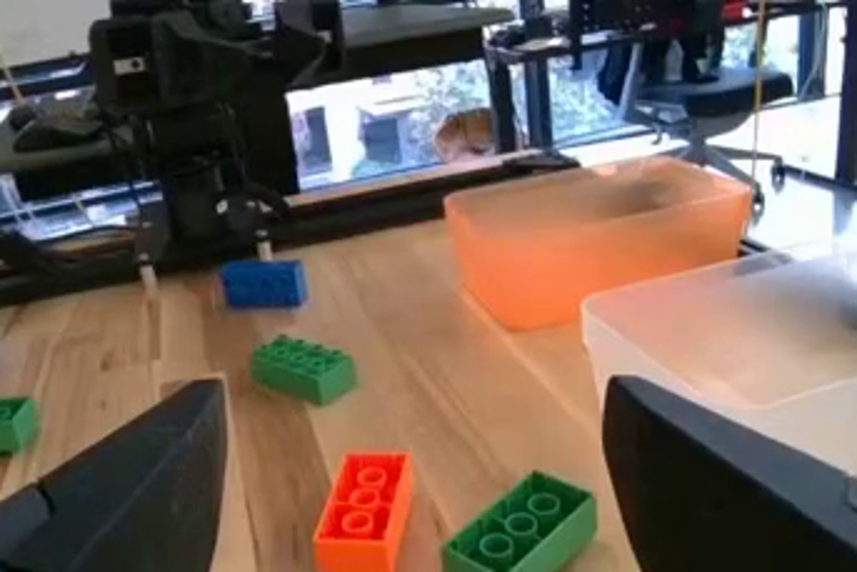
Input: If x-coordinates increased from the right edge toward the left edge, would the red-orange block near (363, 515) have a higher x-coordinate than the green block near (535, 530)?
Output: yes
Input: Is pulling the red-orange block near (363, 515) to the left in the photo a way to move it away from the green block near (535, 530)?
Output: yes
